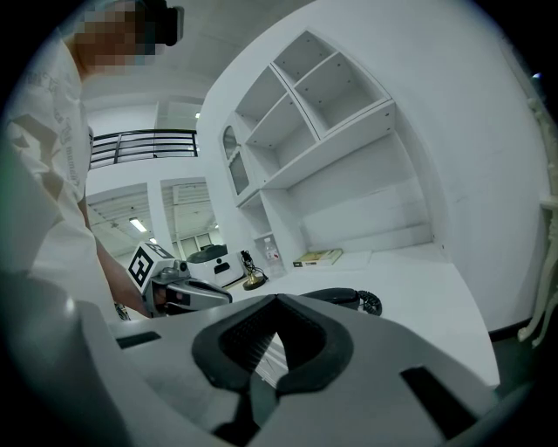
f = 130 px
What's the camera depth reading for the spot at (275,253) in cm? 70.5 cm from the camera.
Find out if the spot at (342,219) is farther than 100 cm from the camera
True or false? false
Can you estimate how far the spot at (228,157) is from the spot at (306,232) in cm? Approximately 75.4 cm.
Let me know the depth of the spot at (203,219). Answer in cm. About 370.4 cm.
